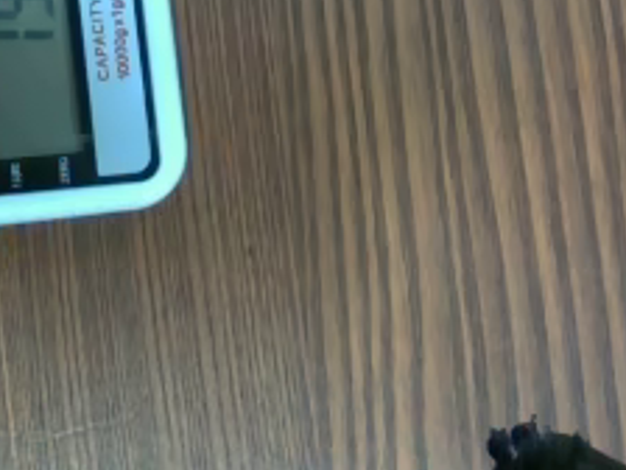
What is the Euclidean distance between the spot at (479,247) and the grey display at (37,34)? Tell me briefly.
I get 117 mm.
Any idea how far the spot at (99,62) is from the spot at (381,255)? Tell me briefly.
Estimated: 82 mm.
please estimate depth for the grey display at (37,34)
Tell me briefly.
Somewhere near 189 mm.
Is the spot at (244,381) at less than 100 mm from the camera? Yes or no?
no
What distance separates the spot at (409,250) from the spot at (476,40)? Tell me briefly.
54 mm
